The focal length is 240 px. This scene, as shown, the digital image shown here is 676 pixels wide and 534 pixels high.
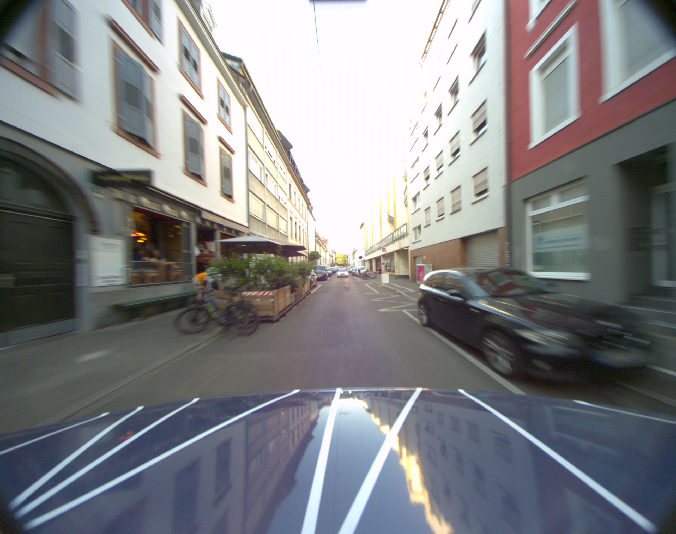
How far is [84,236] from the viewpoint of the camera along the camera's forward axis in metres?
5.22

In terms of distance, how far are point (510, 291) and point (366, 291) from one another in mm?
11383

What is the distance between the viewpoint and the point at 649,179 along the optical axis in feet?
16.4

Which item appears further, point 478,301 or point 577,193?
point 577,193

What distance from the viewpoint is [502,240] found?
343 inches

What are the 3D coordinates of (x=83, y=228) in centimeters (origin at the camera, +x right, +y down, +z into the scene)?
(-557, -90, 518)

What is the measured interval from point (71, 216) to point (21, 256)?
113 cm

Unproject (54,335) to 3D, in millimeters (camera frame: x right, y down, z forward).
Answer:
(-5869, 1363, 4886)

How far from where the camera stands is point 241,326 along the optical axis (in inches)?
212

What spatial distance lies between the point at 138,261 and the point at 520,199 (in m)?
12.1

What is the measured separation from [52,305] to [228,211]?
800cm

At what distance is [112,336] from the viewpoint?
552cm

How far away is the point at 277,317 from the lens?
721cm

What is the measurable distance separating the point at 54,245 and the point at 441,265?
49.7 ft

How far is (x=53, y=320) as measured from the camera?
4.90m

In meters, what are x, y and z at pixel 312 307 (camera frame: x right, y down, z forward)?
(-1.12, 1.57, 9.80)

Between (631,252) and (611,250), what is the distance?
38cm

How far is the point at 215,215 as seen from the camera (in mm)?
10541

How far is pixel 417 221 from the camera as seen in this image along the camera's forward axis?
60.9 ft

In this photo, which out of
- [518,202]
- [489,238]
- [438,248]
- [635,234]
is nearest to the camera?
[635,234]

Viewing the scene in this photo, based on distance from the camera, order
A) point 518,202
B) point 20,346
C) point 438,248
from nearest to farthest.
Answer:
1. point 20,346
2. point 518,202
3. point 438,248

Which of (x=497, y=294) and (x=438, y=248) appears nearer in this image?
(x=497, y=294)

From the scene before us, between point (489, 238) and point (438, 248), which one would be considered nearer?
point (489, 238)
